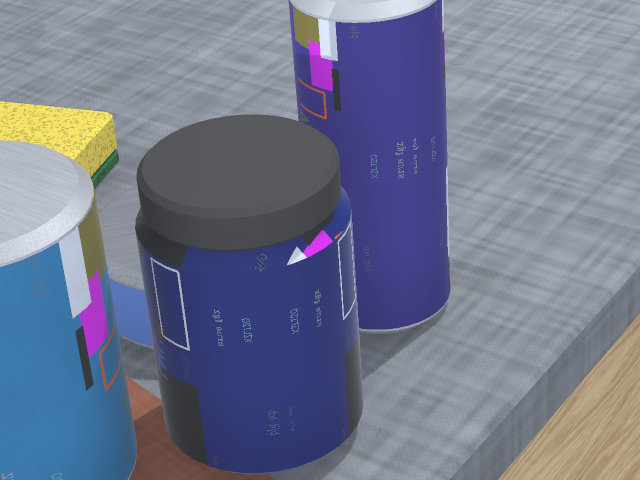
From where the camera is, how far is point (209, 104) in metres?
0.739

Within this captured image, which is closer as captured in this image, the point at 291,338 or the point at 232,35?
the point at 291,338

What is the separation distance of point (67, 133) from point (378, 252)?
187 millimetres

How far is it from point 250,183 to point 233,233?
0.019 m

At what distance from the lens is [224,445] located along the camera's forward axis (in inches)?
19.43

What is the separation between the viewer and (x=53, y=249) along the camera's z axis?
438 mm

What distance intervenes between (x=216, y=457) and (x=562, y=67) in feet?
1.089

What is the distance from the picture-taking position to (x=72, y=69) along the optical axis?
78.2 centimetres

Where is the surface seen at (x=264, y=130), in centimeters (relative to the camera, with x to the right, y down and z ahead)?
(-1.8, -3.5, 48.9)

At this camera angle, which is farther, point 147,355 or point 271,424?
point 147,355

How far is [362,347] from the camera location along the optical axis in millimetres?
564

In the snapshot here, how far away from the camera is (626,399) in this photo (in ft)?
6.056

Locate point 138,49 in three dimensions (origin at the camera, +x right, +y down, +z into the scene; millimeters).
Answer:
(-95, -100, 798)

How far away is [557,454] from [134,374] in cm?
127.4

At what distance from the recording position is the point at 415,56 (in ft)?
1.673

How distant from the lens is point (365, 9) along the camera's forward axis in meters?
0.498

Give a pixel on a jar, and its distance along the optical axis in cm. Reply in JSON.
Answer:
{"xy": [251, 292], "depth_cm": 45.9}

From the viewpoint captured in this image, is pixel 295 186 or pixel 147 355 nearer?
pixel 295 186
